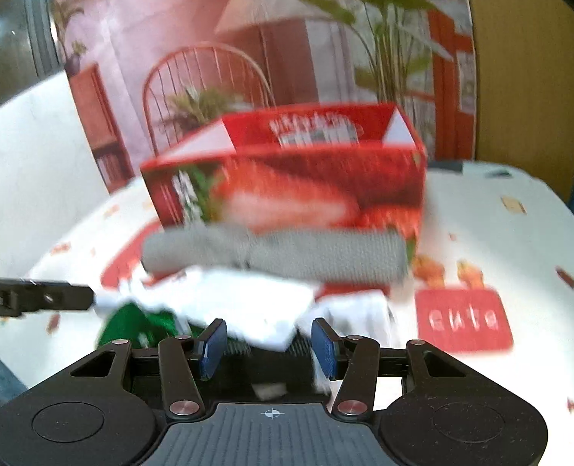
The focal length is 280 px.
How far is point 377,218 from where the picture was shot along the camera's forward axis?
10.36 inches

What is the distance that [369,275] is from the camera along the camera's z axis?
24.8cm

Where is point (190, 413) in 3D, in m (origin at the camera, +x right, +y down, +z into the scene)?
(-0.021, 0.038, 0.050)

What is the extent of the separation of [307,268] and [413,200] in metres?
0.12

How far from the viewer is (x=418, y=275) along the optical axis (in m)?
0.27

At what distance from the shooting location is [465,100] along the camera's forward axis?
1.739ft

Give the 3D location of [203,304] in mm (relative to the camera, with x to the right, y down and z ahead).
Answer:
(-76, 64, 247)

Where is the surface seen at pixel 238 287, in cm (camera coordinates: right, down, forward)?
(-4.7, 5.2, 26.8)

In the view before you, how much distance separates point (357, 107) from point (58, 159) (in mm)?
1224

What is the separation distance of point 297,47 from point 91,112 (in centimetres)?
75.6

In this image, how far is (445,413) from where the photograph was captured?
48 mm

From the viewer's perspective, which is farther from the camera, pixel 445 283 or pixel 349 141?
pixel 349 141

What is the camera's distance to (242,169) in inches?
10.70

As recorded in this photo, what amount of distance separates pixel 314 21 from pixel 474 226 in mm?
548

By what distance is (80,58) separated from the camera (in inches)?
26.03

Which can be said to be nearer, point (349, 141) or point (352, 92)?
point (349, 141)

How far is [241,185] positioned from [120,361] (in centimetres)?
23.2

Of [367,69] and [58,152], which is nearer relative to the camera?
[367,69]

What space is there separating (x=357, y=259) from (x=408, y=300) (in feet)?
0.21

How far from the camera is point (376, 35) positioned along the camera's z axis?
1.678ft

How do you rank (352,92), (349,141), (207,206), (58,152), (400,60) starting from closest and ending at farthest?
(207,206) < (349,141) < (400,60) < (352,92) < (58,152)

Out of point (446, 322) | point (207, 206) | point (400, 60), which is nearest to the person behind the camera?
point (446, 322)

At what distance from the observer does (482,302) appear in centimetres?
22.4
